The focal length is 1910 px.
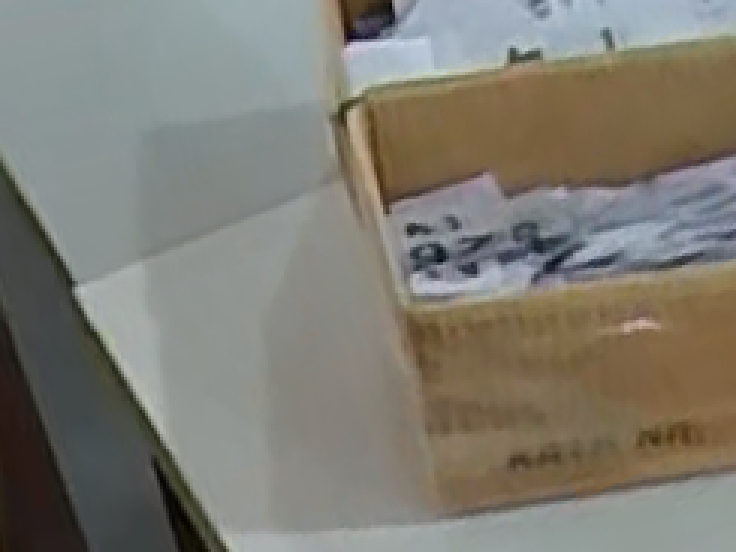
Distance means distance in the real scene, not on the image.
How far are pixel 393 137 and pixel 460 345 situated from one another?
0.081 metres

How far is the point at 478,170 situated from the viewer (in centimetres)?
52.0

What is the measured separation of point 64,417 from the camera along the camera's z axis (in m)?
0.834

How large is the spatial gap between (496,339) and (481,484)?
0.049 meters

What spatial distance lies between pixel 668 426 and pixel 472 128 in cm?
9.7

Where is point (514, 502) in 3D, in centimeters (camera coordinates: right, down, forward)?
(3.8, 5.8, 49.0)

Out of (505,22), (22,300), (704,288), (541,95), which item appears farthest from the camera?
(22,300)

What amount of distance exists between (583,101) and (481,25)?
63 mm

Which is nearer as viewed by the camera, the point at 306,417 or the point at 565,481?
the point at 565,481

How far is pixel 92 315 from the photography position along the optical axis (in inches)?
22.72

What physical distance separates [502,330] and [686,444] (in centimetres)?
6.8

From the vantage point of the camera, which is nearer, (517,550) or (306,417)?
(517,550)

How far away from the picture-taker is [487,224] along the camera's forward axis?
20.89 inches

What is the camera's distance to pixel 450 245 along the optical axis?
532 millimetres

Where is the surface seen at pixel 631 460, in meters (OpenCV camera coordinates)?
(0.067, 0.047, 0.486)

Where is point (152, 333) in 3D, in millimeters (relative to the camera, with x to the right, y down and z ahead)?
(-65, 17, 584)

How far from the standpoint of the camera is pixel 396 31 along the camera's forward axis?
55.4 centimetres

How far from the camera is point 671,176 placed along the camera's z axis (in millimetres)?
526

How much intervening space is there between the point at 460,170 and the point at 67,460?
1.240 ft

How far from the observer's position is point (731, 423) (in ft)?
1.580

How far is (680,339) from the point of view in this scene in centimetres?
46.0

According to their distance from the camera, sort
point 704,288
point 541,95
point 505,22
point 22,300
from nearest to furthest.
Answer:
point 704,288, point 541,95, point 505,22, point 22,300
